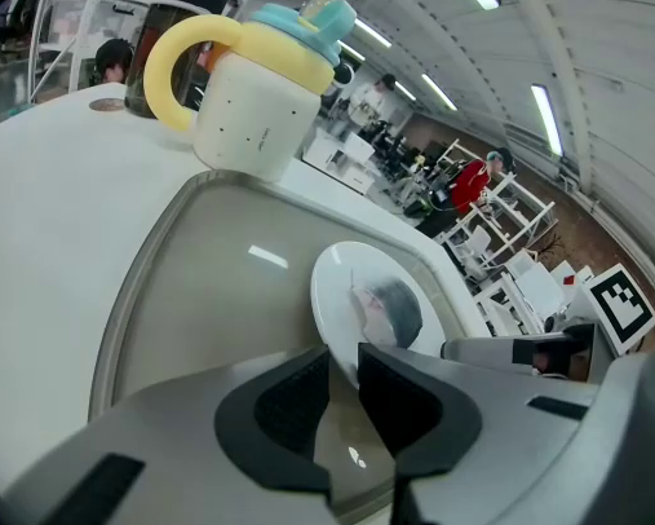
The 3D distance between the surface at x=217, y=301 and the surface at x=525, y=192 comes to 3.99 m.
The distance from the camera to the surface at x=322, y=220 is 0.23 m.
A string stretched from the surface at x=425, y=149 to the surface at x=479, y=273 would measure 3.09 m.
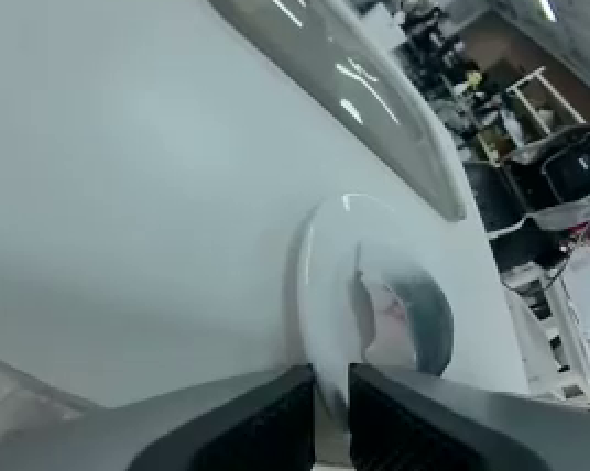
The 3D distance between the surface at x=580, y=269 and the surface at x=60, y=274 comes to 1.82 m.
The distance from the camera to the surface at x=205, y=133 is 0.14 m.
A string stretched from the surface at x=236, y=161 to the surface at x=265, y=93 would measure 0.06 m.
